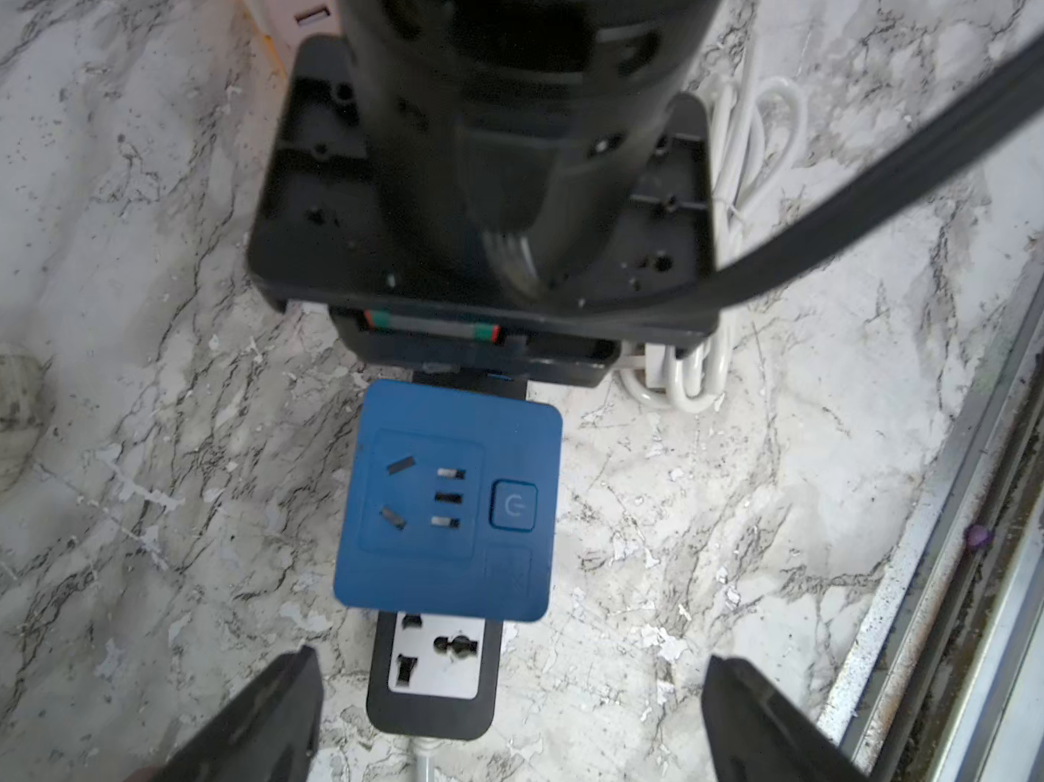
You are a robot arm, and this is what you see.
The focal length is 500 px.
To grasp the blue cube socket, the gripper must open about 5.7 centimeters.
